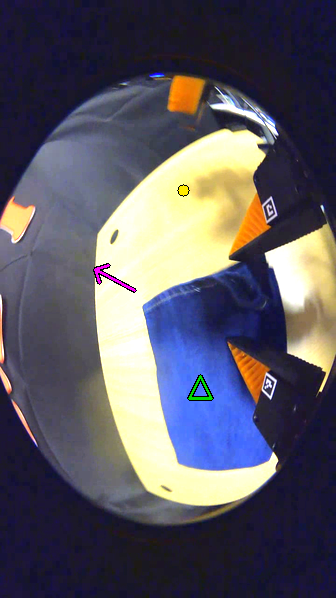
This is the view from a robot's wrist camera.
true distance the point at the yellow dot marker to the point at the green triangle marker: 32.8 cm.
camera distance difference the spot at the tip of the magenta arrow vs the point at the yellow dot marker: 17.1 cm.
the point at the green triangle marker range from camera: 16.7 cm.
